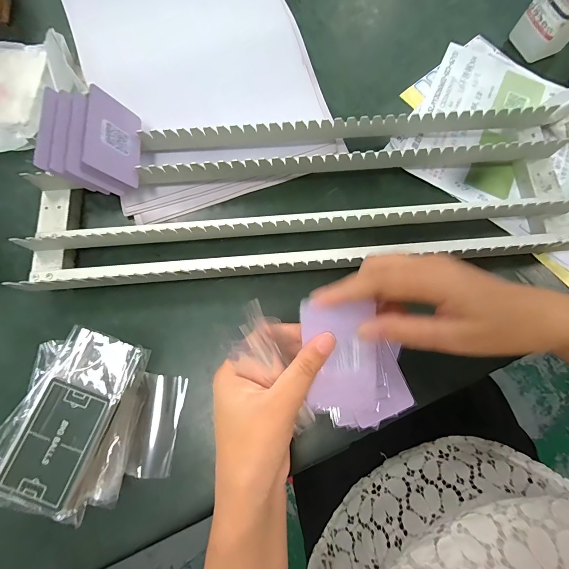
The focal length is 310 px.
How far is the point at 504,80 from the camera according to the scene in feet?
1.213

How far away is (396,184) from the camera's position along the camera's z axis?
1.143 feet

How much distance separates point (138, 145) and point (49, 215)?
0.119 metres

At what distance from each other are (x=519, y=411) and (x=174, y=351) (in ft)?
3.769

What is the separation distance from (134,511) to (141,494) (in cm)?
1.4

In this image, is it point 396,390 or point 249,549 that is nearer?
point 249,549

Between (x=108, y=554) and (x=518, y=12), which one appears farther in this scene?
(x=518, y=12)

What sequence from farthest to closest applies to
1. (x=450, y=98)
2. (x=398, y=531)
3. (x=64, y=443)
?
(x=450, y=98) > (x=398, y=531) > (x=64, y=443)

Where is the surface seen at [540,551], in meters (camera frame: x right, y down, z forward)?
(0.172, 0.178, 0.202)

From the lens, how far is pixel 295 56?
369mm

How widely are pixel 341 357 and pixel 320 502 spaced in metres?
0.293

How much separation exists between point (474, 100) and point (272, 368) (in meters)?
0.407

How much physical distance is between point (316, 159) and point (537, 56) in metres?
0.334

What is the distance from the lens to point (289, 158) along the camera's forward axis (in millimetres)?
313

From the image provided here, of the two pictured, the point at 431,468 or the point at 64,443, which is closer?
the point at 64,443

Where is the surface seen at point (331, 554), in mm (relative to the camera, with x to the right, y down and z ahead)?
(55, 308, 358)

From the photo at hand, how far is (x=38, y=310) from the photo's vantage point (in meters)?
0.329

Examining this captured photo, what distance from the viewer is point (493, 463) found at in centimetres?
34.3

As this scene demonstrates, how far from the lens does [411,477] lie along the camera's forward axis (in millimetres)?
351

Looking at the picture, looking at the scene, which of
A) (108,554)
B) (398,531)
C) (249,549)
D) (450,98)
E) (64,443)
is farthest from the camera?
(450,98)

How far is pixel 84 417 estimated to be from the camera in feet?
0.844

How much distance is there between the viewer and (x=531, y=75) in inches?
14.58

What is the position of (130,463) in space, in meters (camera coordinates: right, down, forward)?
(-0.141, 0.165, 0.297)
